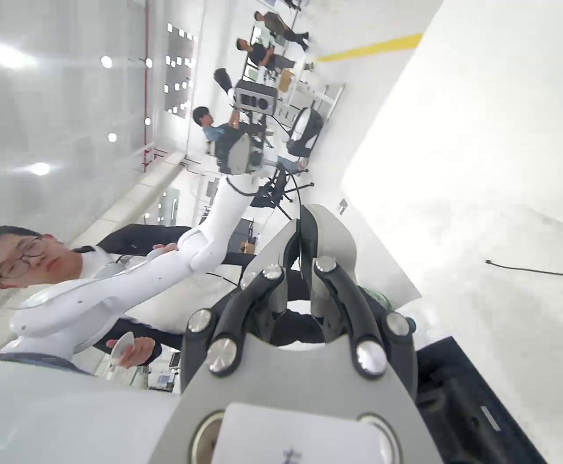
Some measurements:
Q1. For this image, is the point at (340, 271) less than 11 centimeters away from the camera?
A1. yep

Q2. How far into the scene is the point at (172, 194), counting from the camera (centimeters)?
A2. 571.9 centimeters or so.

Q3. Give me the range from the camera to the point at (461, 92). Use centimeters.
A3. Around 32.5 centimeters.

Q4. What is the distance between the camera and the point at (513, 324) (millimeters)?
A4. Estimated at 201 millimeters.

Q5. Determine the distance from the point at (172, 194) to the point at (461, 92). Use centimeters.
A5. Around 671.7 centimeters, point to point.

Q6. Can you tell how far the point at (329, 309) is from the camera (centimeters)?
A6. Close to 8.1 centimeters.

